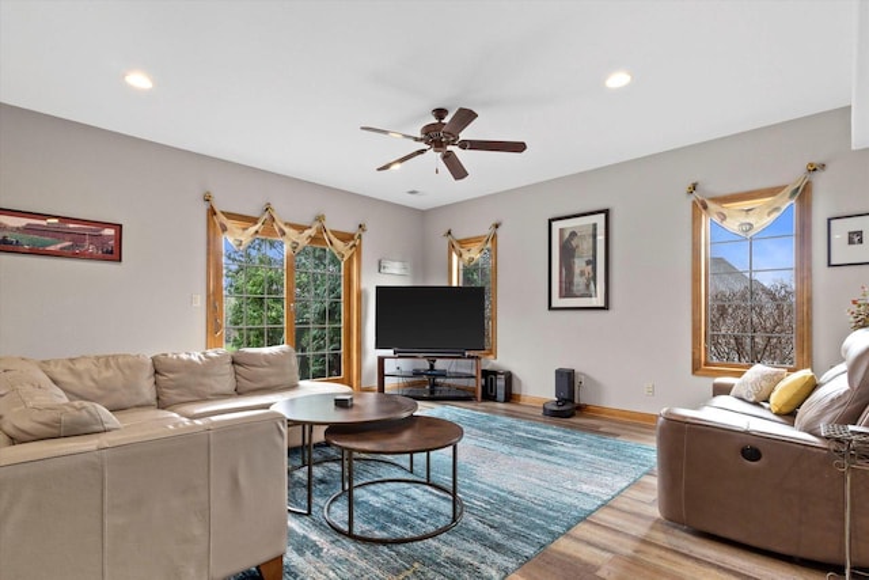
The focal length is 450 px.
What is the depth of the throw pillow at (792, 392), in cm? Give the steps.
Endpoints: (811, 370), (772, 413)
Real span ≈ 35.8 cm
Apparent span = √((811 - 772)² + (413 - 370)²) = 58 px
Depth = focal length × real span / apparent span = 450 × 35.8 / 58 = 277.8 cm
